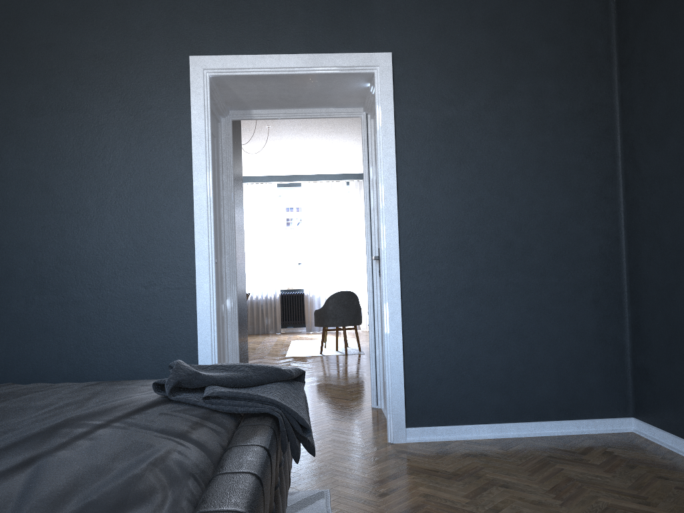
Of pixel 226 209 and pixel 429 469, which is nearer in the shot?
pixel 429 469

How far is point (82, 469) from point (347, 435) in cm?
260

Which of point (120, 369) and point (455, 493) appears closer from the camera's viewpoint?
point (455, 493)

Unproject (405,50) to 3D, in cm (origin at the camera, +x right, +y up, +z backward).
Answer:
(38, 128, -350)

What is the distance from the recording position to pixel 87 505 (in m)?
1.01

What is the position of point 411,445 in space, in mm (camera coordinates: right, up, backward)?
(394, -1020, -3372)

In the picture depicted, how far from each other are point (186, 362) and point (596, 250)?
2498 mm

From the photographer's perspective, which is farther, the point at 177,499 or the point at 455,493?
the point at 455,493

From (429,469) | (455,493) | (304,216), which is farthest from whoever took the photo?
(304,216)

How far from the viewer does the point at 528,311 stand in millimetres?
3501

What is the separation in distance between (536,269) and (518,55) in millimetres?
1280

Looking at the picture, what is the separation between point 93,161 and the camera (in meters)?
3.41

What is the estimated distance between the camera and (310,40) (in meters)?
3.48

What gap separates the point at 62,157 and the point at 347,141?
582 cm

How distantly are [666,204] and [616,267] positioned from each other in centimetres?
54

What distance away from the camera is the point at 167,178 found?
342 centimetres

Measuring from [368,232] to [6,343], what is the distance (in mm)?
2444

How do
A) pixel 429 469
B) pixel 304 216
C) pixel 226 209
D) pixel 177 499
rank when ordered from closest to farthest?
pixel 177 499, pixel 429 469, pixel 226 209, pixel 304 216

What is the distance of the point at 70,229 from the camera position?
133 inches

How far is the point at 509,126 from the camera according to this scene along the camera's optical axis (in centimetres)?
352

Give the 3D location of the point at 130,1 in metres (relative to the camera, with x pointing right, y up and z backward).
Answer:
(-1.23, 1.54, -3.44)

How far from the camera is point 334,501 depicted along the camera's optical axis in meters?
2.56

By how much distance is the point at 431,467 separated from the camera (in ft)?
9.71
